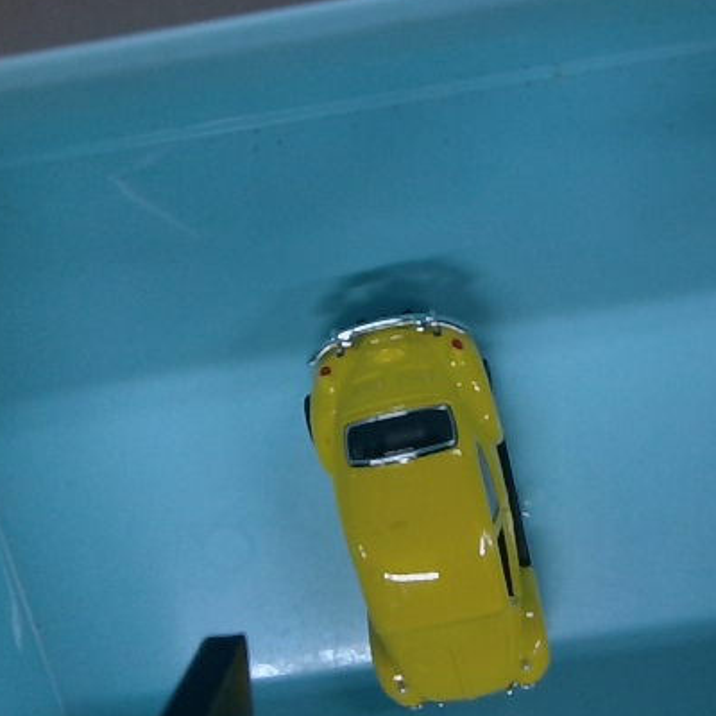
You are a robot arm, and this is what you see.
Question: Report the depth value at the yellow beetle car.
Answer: Its depth is about 19.4 centimetres.

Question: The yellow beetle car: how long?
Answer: Approximately 10.1 centimetres.

